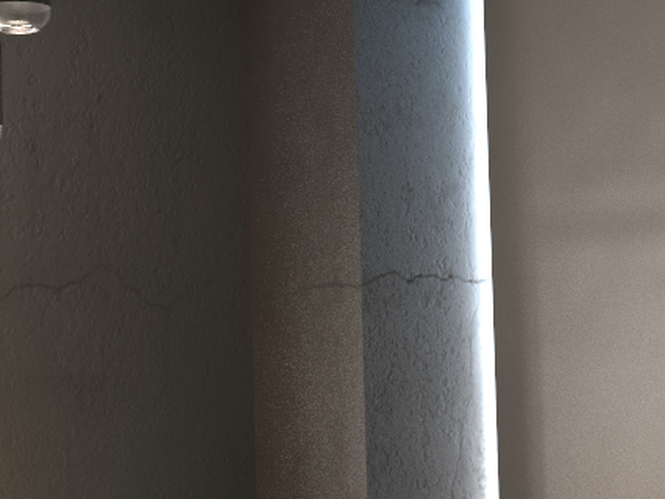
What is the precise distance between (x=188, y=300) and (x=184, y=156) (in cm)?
45

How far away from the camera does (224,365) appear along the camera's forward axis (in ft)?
14.5

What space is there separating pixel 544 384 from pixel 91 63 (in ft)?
5.47

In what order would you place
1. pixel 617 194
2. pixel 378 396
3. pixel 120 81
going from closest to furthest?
pixel 617 194
pixel 378 396
pixel 120 81

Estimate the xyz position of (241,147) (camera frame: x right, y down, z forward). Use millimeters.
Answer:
(-296, -331, 4458)

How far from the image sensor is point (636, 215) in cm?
353

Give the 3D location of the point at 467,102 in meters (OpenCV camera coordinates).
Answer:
(0.40, -0.44, 4.07)

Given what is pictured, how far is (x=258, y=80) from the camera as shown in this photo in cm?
440

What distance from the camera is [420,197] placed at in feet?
13.1

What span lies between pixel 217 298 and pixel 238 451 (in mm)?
494

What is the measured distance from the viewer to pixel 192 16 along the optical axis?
4388 mm

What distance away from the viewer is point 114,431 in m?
4.21

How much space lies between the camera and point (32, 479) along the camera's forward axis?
4.08 meters

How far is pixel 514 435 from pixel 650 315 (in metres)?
0.67

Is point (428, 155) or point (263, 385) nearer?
point (428, 155)

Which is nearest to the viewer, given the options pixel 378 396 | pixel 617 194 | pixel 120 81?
pixel 617 194

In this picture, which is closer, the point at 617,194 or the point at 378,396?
the point at 617,194

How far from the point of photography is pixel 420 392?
13.0 ft

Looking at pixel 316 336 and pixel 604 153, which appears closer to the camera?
pixel 604 153

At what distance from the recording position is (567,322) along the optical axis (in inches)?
148

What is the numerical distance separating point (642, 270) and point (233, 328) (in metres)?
1.45

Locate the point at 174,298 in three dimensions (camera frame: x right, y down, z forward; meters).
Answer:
(-0.50, 0.15, 4.32)

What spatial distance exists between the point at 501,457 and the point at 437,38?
4.06 feet
